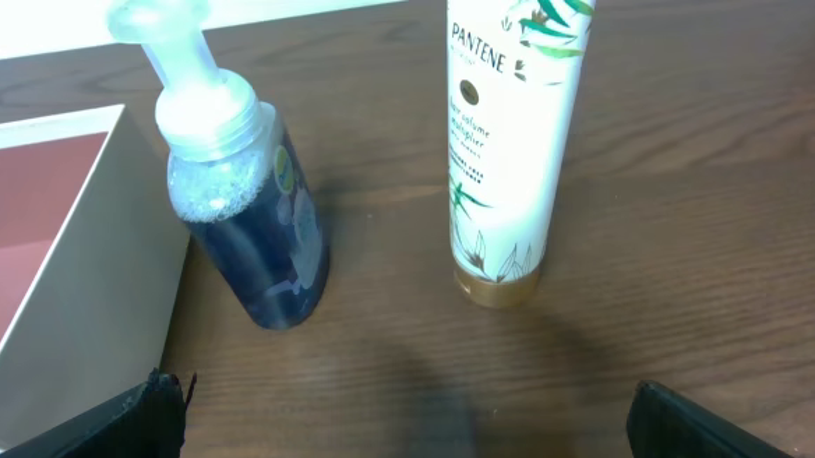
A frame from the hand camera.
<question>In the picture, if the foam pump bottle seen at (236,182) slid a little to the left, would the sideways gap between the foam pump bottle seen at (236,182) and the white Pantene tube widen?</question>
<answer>yes</answer>
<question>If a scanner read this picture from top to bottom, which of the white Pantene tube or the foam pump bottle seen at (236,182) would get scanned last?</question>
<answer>the foam pump bottle</answer>
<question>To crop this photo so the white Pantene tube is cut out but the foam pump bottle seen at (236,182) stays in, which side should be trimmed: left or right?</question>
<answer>right</answer>
